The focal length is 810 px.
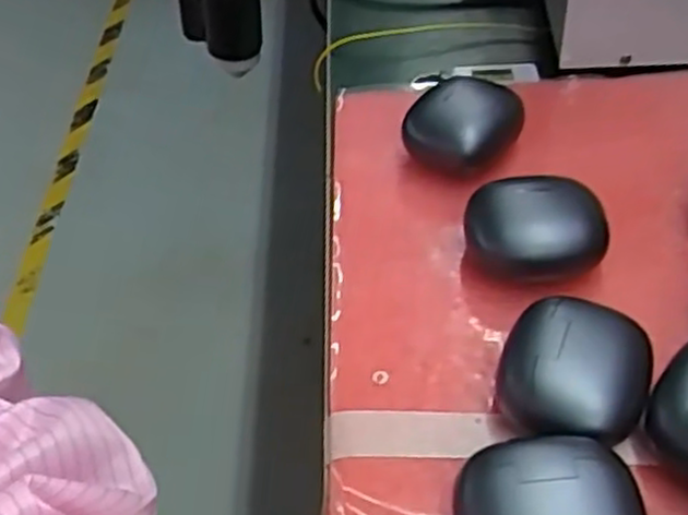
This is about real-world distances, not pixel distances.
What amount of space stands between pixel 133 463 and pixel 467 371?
13.1cm

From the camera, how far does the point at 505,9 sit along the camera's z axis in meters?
0.520

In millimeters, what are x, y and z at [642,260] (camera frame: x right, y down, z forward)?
(130, 1, 355)

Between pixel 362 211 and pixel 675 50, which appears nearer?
pixel 362 211

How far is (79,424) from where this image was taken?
263mm

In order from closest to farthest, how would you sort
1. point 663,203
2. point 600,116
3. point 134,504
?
point 134,504, point 663,203, point 600,116

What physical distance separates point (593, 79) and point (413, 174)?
0.127 meters

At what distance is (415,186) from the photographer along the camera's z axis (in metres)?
0.392

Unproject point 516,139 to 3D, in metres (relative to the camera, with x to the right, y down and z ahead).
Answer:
(0.083, -0.057, 0.395)

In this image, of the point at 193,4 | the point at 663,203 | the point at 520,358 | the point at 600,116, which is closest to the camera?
the point at 520,358

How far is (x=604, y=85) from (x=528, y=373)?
0.219 meters

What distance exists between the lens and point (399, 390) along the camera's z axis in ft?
1.029

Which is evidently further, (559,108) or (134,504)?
(559,108)

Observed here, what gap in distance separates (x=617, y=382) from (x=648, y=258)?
0.093 meters

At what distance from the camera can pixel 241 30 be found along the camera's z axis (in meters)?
0.513

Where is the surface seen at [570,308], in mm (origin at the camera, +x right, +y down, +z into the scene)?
(82, 18, 295)

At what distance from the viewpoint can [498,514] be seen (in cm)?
24.9

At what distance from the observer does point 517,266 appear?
333 millimetres

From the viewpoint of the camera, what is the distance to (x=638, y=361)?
0.943ft

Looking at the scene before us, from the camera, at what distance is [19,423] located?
0.258 metres

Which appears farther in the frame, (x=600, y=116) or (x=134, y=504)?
(x=600, y=116)

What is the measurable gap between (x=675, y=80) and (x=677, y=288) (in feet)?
0.485

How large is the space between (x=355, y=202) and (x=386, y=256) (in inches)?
1.63
